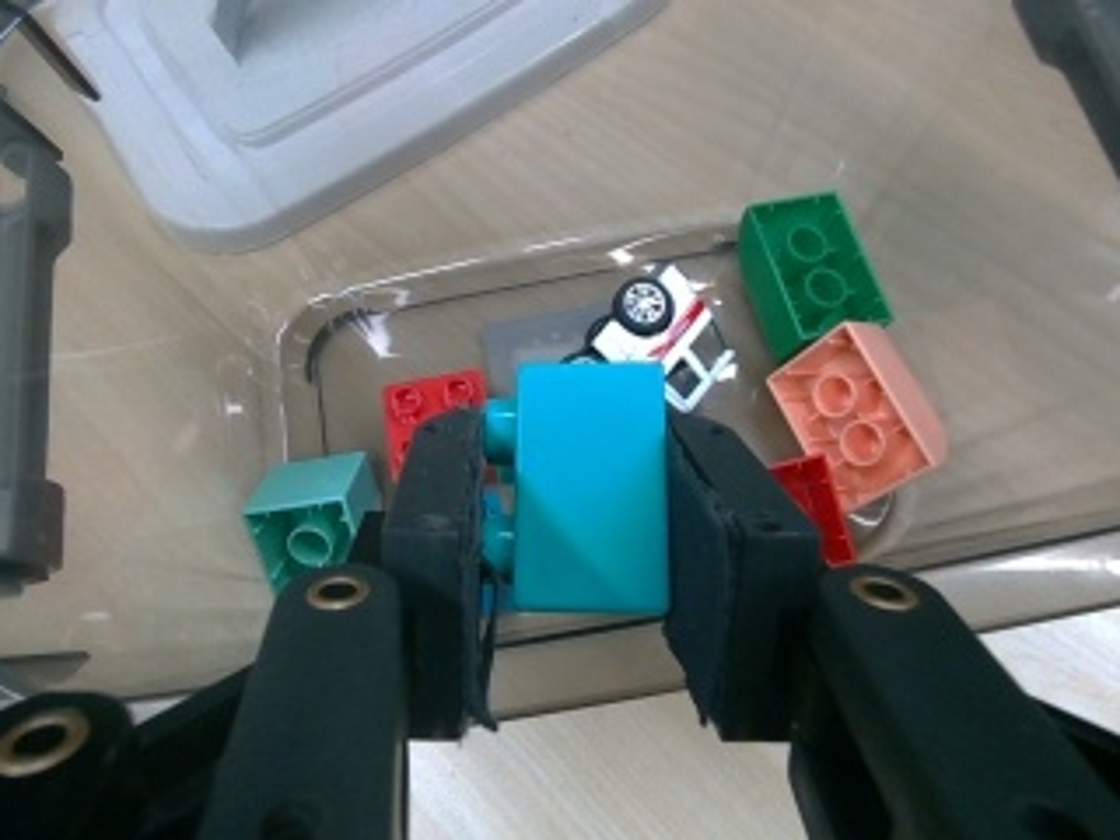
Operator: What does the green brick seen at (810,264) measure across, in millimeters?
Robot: It measures about 36 millimeters.
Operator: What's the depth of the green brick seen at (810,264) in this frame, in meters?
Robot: It's roughly 0.236 meters from the lens.
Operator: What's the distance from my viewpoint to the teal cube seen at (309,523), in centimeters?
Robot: Somewhere near 21.8 centimeters.
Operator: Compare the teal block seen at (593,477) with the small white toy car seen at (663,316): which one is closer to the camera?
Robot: The teal block is closest.
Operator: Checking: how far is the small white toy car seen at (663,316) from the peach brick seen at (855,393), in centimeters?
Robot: It's about 6.1 centimeters.
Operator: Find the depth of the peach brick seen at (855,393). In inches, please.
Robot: 8.6 inches, roughly.
